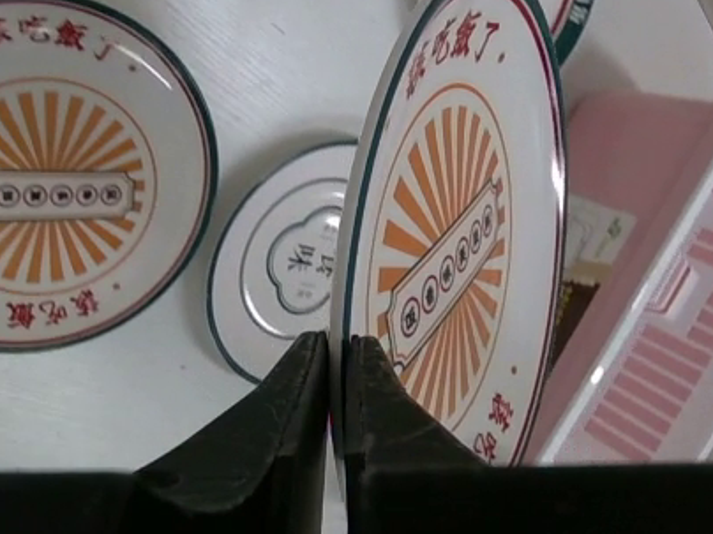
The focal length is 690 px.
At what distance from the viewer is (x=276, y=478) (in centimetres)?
7.4

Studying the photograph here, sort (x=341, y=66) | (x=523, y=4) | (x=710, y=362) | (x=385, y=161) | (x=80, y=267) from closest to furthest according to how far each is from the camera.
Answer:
(x=385, y=161) < (x=523, y=4) < (x=80, y=267) < (x=341, y=66) < (x=710, y=362)

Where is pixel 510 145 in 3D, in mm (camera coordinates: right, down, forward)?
(51, -40, 226)

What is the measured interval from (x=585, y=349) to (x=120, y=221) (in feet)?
1.026

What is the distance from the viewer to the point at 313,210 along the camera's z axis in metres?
0.451

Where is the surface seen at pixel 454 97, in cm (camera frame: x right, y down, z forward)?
(2.7, -4.6, 18.8)

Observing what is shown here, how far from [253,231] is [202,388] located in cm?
11.2

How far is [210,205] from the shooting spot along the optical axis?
391 millimetres

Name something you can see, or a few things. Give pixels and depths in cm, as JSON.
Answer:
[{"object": "big pink-and-white plastic dish rack", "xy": [694, 298], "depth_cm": 71.8}]

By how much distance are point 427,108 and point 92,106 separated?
22.8 cm

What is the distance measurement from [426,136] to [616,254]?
0.356m

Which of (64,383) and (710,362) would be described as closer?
(64,383)

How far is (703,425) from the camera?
2.215 ft

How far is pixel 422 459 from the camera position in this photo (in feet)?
0.265

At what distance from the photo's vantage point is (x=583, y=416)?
751 millimetres

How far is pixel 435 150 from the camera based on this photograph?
0.607ft

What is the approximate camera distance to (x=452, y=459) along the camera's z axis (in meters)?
0.081

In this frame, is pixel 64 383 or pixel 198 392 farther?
pixel 198 392
